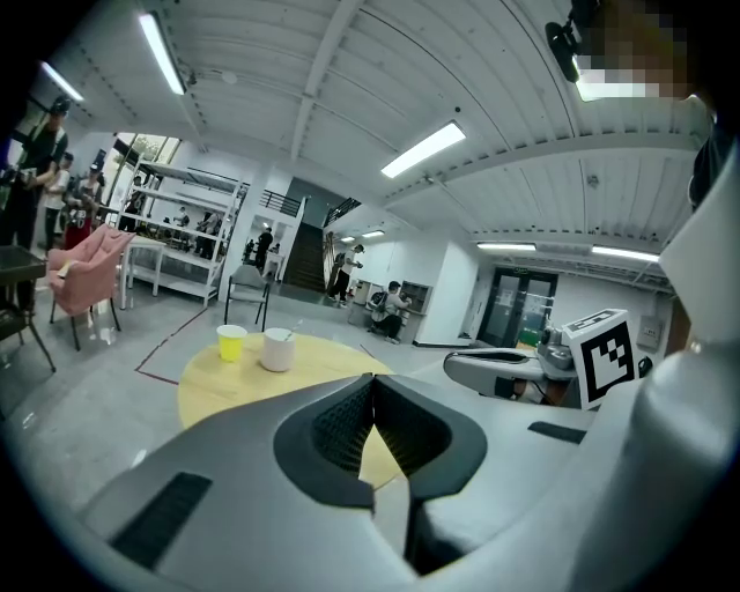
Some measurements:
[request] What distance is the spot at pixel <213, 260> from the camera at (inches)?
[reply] 79.1 inches.
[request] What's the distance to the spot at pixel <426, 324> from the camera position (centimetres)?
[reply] 371.4 centimetres.
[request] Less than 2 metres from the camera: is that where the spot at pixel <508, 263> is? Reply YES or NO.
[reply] NO.
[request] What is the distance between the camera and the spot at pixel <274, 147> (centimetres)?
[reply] 244.9 centimetres.
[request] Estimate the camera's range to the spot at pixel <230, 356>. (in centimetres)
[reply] 36.7 centimetres.
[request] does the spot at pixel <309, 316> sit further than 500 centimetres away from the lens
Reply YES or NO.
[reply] NO.
